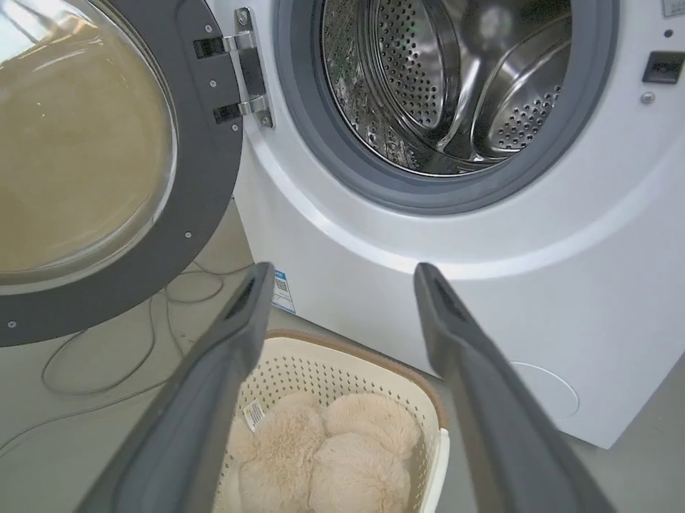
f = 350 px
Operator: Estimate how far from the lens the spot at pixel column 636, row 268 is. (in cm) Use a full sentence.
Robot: In this image, the depth of the spot at pixel column 636, row 268 is roughly 31.4 centimeters.
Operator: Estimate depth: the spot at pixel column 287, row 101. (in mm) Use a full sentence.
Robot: In this image, the depth of the spot at pixel column 287, row 101 is roughly 446 millimeters.
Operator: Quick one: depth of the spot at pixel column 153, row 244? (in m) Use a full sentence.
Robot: The depth of the spot at pixel column 153, row 244 is 0.456 meters.
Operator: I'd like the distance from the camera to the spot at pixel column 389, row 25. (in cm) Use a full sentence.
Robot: The distance from the camera to the spot at pixel column 389, row 25 is 65.9 centimeters.
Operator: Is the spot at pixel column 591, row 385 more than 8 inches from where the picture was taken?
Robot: Yes.
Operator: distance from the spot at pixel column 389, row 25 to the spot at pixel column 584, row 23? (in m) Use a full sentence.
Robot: The actual distance between the spot at pixel column 389, row 25 and the spot at pixel column 584, row 23 is close to 0.492 meters.
